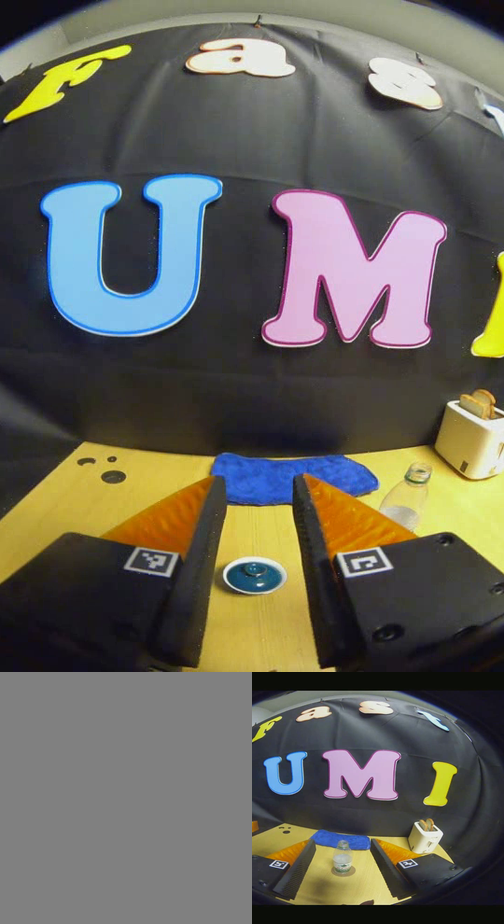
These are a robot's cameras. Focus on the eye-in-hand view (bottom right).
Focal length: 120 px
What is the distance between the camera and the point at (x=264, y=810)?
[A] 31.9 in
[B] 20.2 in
B
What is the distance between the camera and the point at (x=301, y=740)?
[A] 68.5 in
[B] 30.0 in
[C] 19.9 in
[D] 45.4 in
C
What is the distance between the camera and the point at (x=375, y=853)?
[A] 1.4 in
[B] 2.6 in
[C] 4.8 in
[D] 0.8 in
C
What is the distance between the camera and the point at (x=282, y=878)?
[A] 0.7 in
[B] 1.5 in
B
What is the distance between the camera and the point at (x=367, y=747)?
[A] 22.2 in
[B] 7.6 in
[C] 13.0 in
A
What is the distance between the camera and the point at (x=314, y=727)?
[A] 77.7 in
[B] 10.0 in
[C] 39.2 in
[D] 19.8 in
D
